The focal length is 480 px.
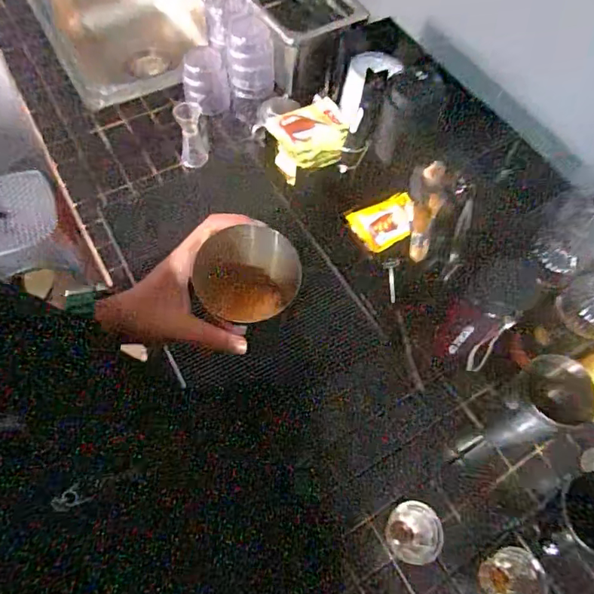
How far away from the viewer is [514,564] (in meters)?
0.565

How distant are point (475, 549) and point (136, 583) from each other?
1.314 ft

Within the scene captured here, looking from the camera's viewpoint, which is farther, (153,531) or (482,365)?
(482,365)

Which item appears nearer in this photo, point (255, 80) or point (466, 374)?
point (466, 374)

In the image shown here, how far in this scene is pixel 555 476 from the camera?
0.605 meters

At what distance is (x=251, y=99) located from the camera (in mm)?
900

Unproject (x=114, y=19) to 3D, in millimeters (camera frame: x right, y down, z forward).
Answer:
(-489, -741, 1272)

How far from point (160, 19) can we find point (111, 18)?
13.1 cm

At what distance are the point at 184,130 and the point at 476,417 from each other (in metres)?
0.649

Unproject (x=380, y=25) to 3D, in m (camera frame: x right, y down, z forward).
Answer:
(0.133, -0.434, 0.758)

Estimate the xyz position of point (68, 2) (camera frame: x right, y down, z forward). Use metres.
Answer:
(-0.595, -0.766, 1.236)

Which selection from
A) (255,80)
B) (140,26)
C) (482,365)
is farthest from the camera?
(140,26)

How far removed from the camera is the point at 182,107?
30.82 inches

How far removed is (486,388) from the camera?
2.222ft

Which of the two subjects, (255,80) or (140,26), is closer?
(255,80)

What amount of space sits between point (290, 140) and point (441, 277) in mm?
311

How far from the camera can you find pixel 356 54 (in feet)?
2.567

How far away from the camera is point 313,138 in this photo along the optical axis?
2.473 ft

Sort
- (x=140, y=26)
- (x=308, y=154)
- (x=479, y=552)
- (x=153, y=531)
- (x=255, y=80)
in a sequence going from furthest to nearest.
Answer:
(x=140, y=26) > (x=255, y=80) > (x=308, y=154) > (x=479, y=552) > (x=153, y=531)

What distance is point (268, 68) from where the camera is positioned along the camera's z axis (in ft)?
2.736

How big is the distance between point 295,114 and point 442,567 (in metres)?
0.681

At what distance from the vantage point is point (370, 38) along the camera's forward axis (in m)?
0.774

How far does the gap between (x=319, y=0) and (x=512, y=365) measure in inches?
30.61
